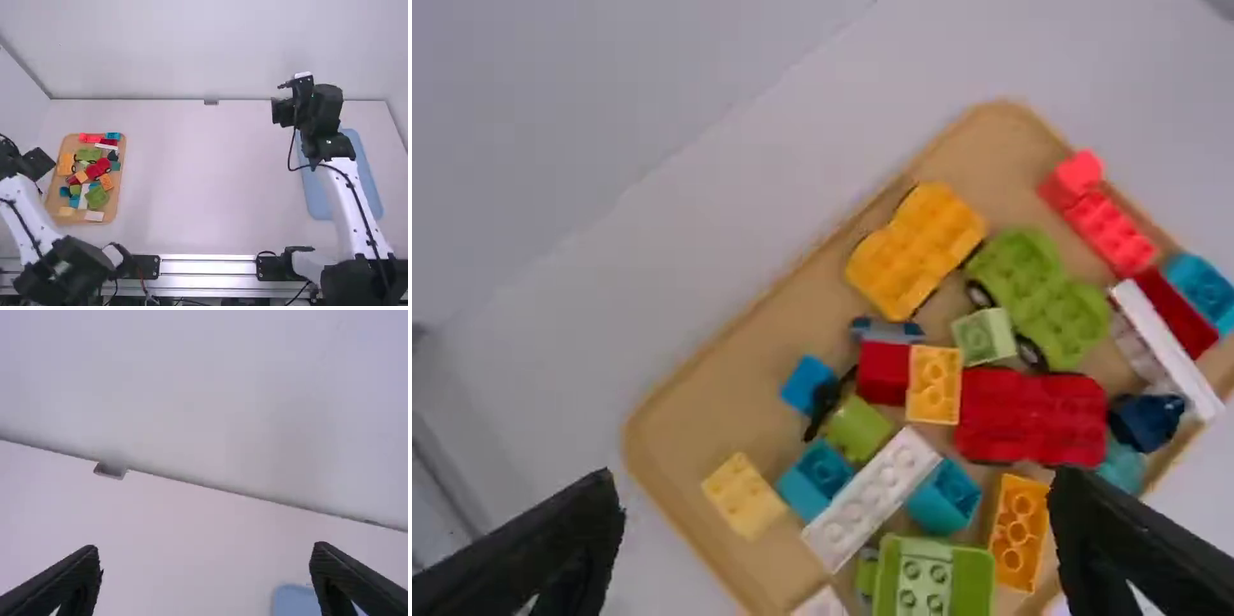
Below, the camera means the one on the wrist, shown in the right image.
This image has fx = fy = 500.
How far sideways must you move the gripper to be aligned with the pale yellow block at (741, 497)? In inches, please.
Approximately 2.3 inches to the left.
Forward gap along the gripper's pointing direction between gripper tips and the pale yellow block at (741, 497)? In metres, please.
0.160 metres forward.
